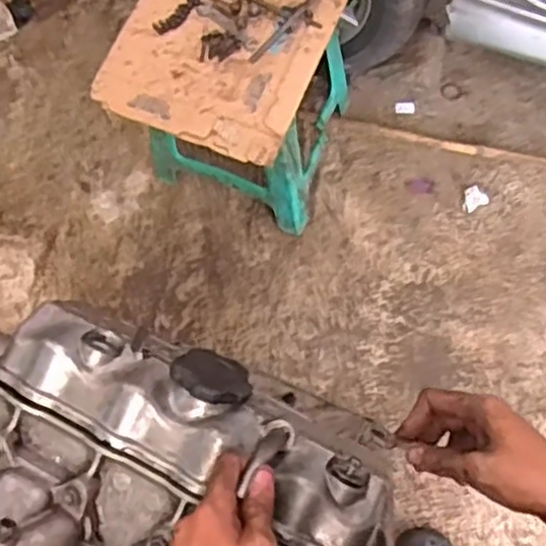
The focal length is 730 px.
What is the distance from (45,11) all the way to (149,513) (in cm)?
130.9

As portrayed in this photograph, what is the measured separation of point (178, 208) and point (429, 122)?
54.7cm

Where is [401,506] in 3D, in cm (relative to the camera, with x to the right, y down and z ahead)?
(22.4, 40.7, 128.3)

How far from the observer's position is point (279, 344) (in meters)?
1.387

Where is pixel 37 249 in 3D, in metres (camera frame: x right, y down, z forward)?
(-0.469, -0.048, 1.461)

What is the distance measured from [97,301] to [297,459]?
96.8cm

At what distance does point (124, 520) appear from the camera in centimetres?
55.2

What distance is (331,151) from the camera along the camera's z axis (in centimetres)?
147.6

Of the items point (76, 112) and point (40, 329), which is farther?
point (76, 112)

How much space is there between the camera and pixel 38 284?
1.443 metres

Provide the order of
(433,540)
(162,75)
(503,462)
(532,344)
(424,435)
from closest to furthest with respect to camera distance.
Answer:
1. (503,462)
2. (424,435)
3. (162,75)
4. (433,540)
5. (532,344)

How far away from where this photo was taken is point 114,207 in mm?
1482

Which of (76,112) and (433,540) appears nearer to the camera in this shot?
(433,540)

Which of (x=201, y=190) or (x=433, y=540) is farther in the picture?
(x=201, y=190)

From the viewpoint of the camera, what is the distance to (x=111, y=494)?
553 millimetres

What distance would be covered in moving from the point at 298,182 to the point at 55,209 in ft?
1.695

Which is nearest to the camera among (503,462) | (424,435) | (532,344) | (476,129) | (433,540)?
(503,462)

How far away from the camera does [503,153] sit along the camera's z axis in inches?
56.75

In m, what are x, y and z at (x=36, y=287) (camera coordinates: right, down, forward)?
(-0.464, 0.028, 1.442)

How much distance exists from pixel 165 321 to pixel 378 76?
64.6 centimetres

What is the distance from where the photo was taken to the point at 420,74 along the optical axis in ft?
4.587

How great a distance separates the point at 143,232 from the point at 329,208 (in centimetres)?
37.6

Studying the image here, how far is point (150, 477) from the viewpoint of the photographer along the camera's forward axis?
54.5 cm
